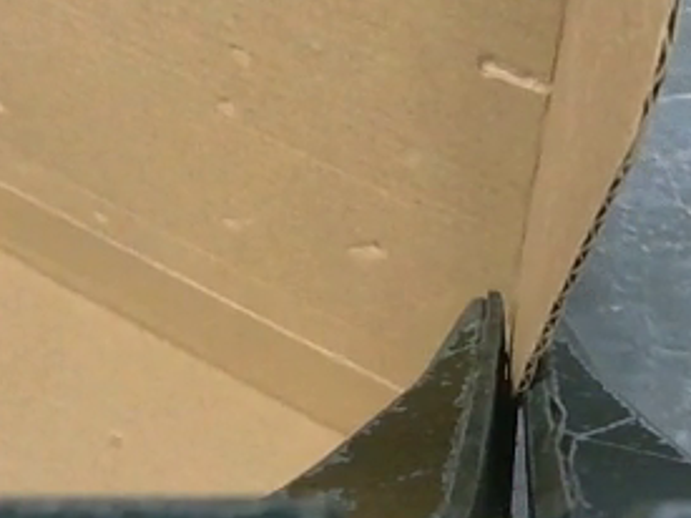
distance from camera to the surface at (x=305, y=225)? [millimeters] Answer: 220 millimeters.
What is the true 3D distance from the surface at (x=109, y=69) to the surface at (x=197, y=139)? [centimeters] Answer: 2.3 centimeters.
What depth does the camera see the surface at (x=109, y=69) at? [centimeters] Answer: 21.3 centimeters.
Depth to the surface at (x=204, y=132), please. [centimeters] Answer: 21.3 centimeters.
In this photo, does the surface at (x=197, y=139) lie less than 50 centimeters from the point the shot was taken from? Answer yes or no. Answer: Yes.
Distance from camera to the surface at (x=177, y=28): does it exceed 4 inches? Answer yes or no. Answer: Yes.
